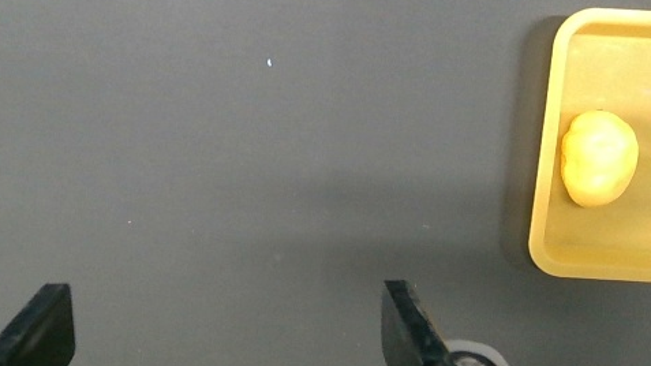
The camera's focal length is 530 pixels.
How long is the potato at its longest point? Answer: 0.089 m
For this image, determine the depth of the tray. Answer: 0.538 m
